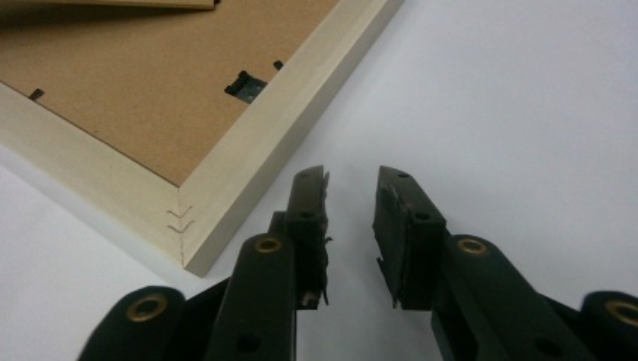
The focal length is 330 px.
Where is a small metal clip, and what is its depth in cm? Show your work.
Pixel: (246, 84)
Endpoints: (236, 97), (254, 76)
Apparent size = √((254 - 236)² + (97 - 76)²) = 28 px
Real size ≈ 1.5 cm
Distance from the camera = focal length · real size / apparent size = 330 · 1.5 / 28 = 17.7 cm
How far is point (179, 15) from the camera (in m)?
0.198
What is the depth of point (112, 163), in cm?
13.5
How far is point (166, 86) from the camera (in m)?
0.164
